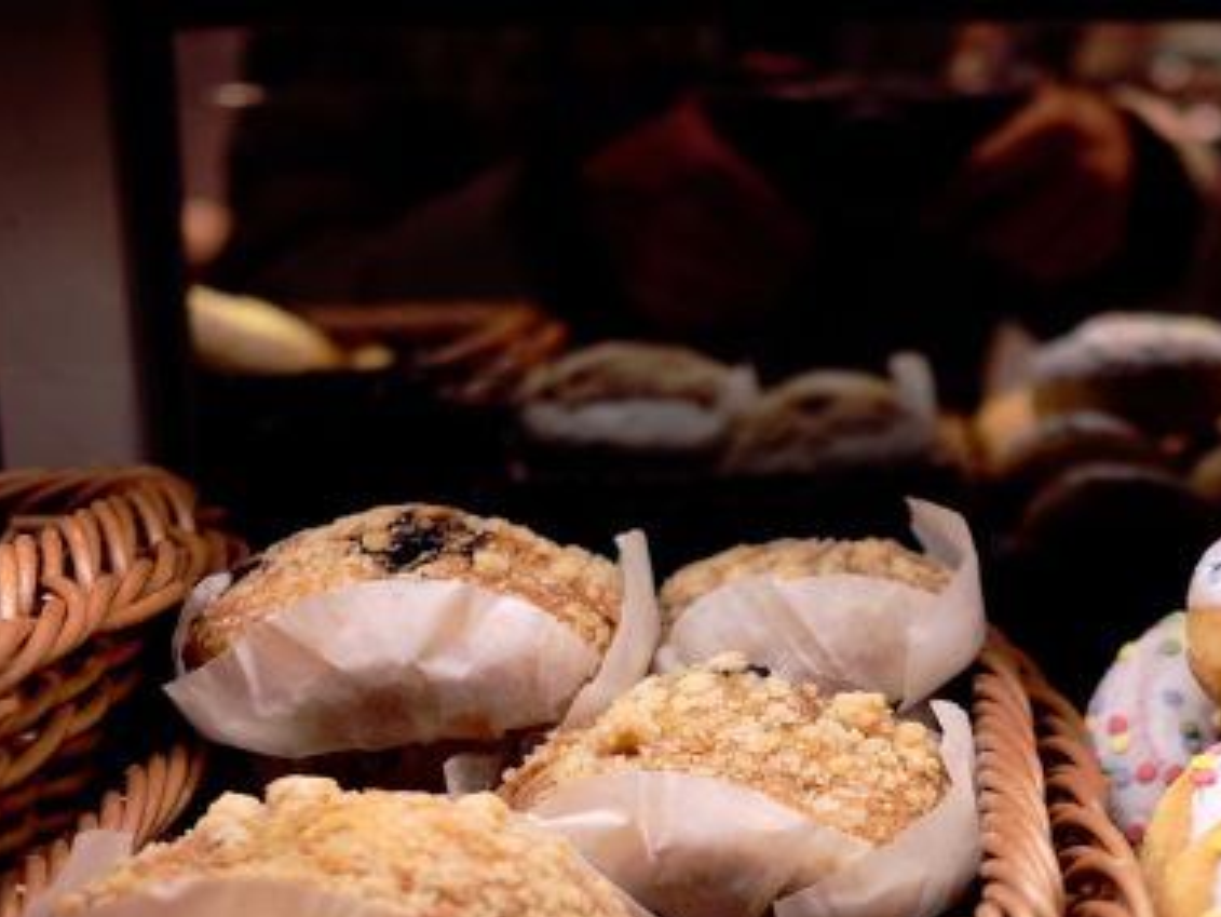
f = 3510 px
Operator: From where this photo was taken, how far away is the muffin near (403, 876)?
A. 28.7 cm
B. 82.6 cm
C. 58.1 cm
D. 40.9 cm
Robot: C
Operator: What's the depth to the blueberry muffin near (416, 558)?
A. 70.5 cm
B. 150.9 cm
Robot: A
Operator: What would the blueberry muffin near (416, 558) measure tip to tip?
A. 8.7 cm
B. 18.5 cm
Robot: A
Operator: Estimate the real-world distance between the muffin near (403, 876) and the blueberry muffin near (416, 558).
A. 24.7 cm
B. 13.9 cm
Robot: B
